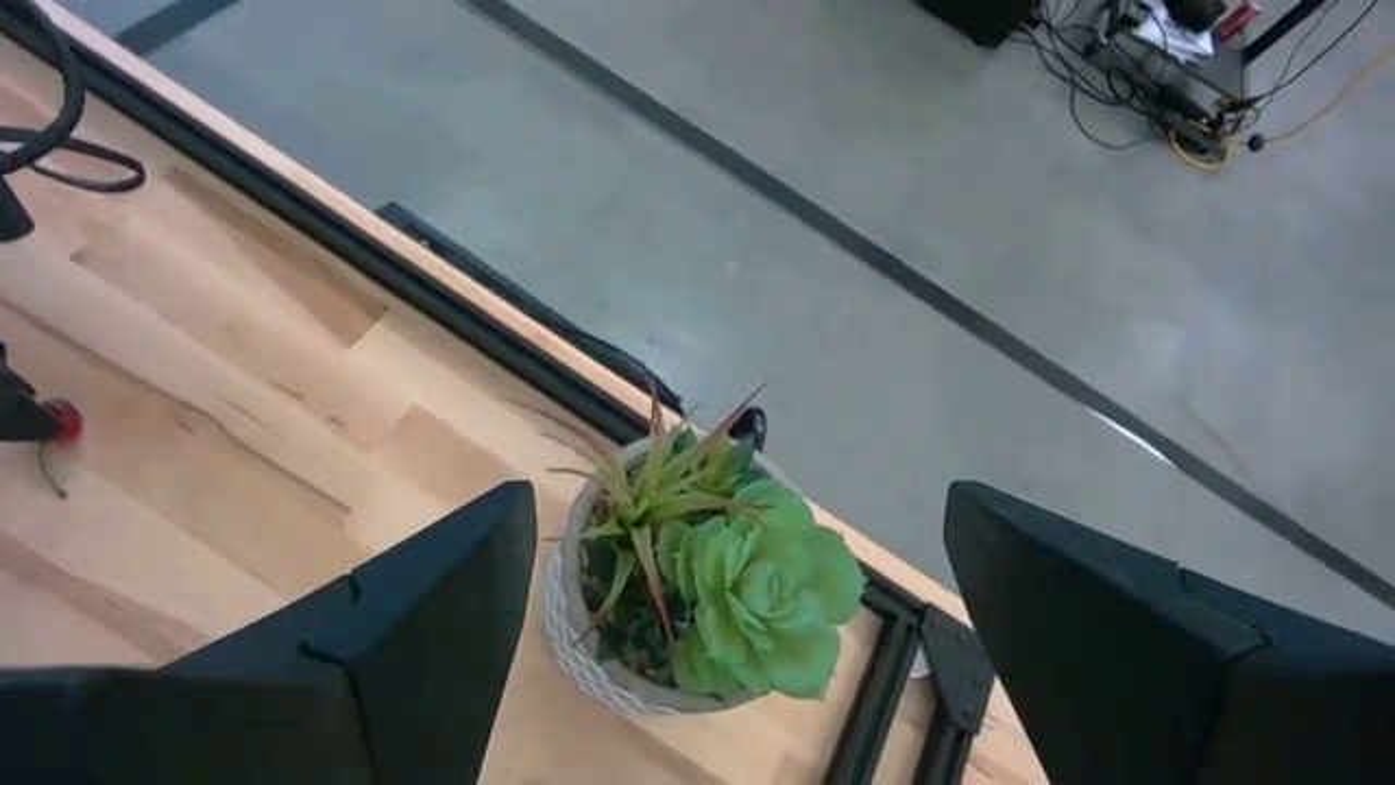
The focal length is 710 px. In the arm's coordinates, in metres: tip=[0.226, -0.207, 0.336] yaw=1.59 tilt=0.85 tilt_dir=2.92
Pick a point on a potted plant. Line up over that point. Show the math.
Potted plant: pixel (702, 576)
Going straight down, the gripper lands at: (577, 658)
Offset right in the picture ≈ 0.045 m
Offset up in the picture ≈ 0.028 m
Picture right, in the arm's axes = (cos(yaw), sin(yaw)) = (cos(1.59), sin(1.59)) = (-0.019, 1.000)
Picture up, in the arm's axes = (-sin(yaw), cos(yaw)) = (-1.000, -0.019)
Move = offset right · picture right + offset up · picture up = 0.045 · (-0.019, 1.000) + 0.028 · (-1.000, -0.019) = (-0.029, 0.044) m
Target = tip + move = (0.226, -0.207) + (-0.029, 0.044) = (0.197, -0.163) m
Distance to move = √((-0.029)² + 0.044²) = 0.053 m
Already lined up (within 0.02 m)? 0.053 ≥ 0.02, so no
